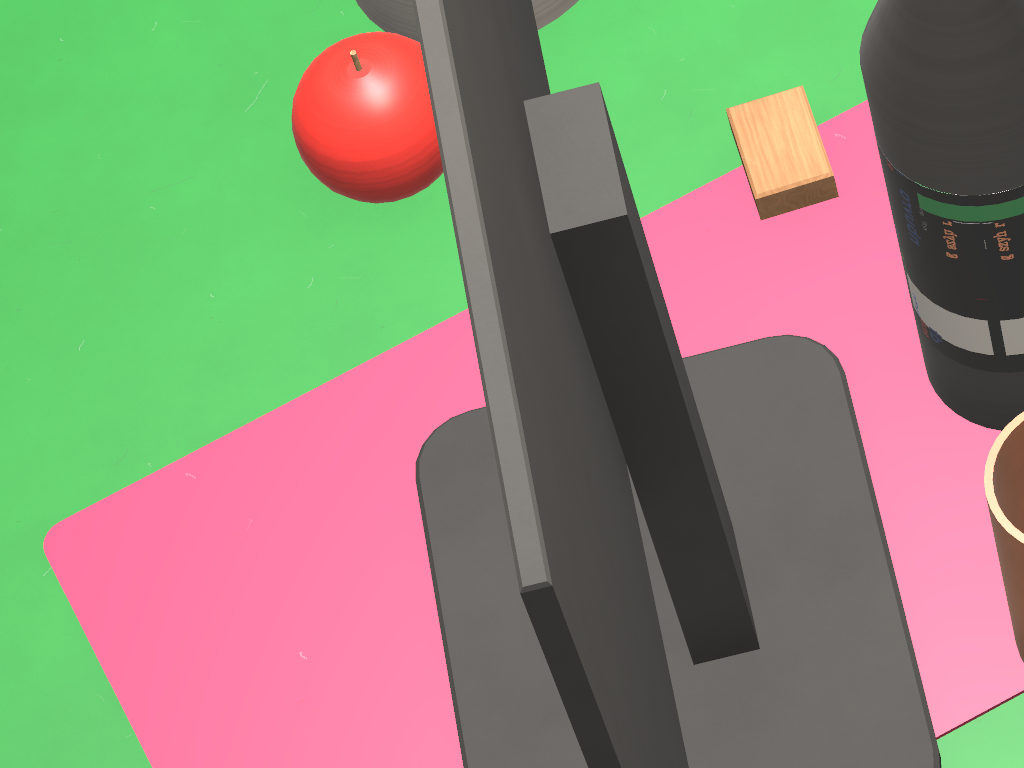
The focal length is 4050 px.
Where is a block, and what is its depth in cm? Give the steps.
Position in the image: (782, 152)
Edge pixels: (743, 165), (821, 140)
Size in the image = √((821 - 743)² + (165 - 140)²) = 82 px
True size ≈ 3.2 cm
Depth = focal length · true size / size in the image = 4050 · 3.2 / 82 = 158.0 cm
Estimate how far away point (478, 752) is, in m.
1.483
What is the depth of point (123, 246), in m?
1.667
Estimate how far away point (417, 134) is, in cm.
160.7
